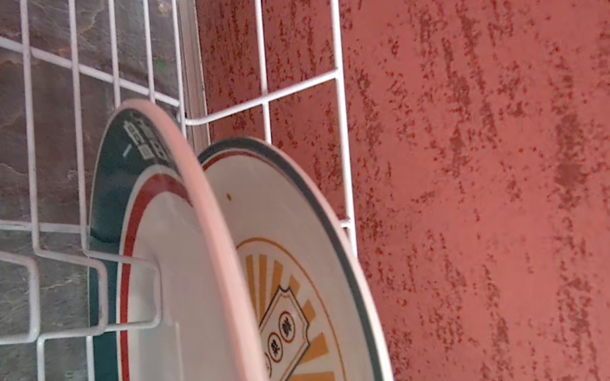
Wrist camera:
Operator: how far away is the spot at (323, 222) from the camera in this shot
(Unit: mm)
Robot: 136 millimetres
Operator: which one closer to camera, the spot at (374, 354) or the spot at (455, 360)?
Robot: the spot at (374, 354)
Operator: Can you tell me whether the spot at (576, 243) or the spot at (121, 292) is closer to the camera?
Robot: the spot at (121, 292)
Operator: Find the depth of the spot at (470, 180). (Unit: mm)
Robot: 303 millimetres
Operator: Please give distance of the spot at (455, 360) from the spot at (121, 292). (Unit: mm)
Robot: 218 millimetres
